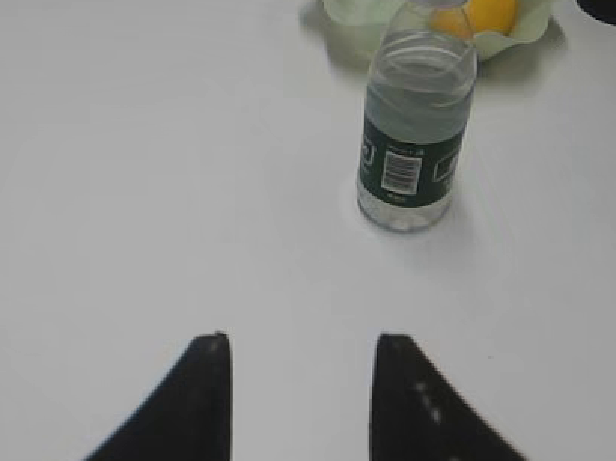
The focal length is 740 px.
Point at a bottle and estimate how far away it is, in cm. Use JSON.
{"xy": [425, 61], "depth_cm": 38.0}
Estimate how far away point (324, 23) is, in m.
0.620
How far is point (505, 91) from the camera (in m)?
0.557
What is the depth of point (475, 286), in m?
0.433
